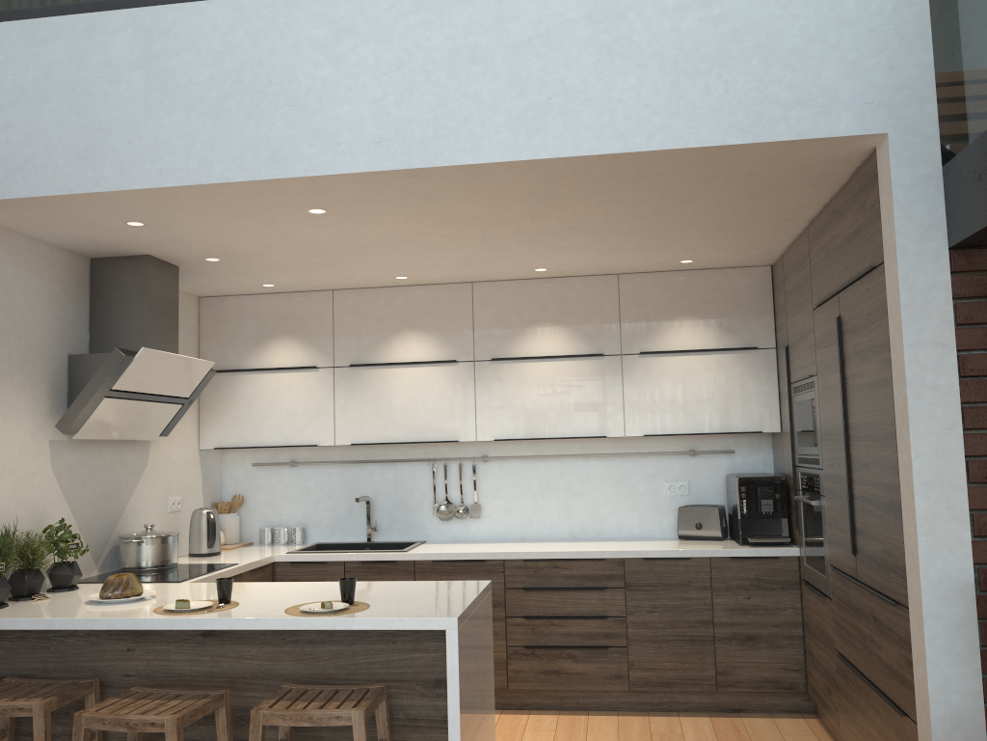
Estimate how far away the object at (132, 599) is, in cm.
342.4
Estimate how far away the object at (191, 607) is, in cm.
316.1
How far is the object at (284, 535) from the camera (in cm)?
537.5
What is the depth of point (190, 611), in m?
3.194
